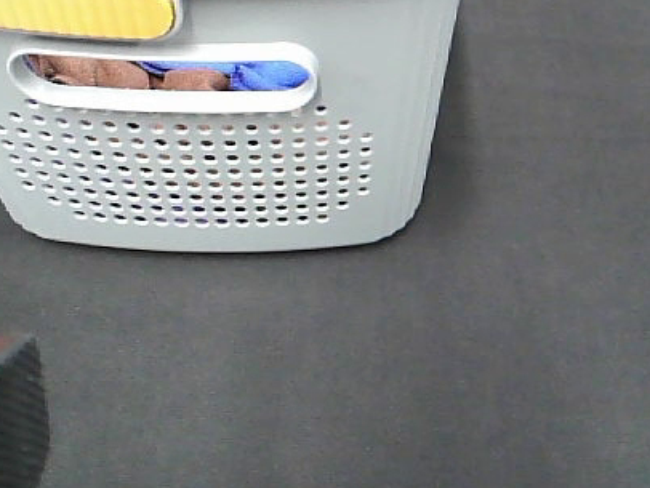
Work out how much farther pixel (511, 159) lies from the camera than pixel (88, 162) does.
about 10.9 cm

I want to know how far pixel (637, 333) is from the camera.
about 40.7 cm

Could you estimate how far the grey perforated basket at (220, 151) is from the camera?
about 35.4 cm

Which object, pixel (540, 317) or pixel (602, 32), has more distance to the camera?
pixel (602, 32)

Guess how far the bright blue cloth at (269, 77) is from the lens.
about 42.2 cm

